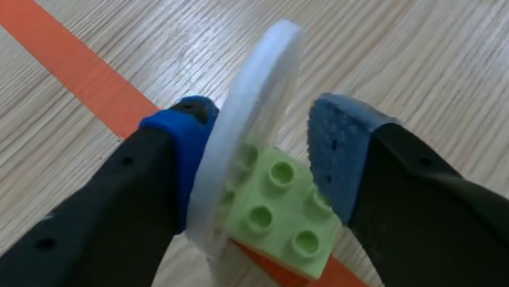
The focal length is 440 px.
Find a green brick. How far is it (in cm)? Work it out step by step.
Location: (284, 212)
Endpoints: (262, 252), (308, 168)
Span in pixels = √((308 - 262)² + (252 - 168)²) = 96 px
True span ≈ 3.0 cm
Depth = focal length × true span / span in pixels = 440 × 3.0 / 96 = 13.8 cm
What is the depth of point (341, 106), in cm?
12.5
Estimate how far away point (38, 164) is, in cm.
17.7
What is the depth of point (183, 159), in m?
0.107
